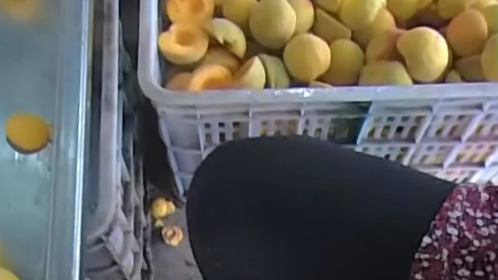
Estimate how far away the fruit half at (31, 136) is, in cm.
44.9
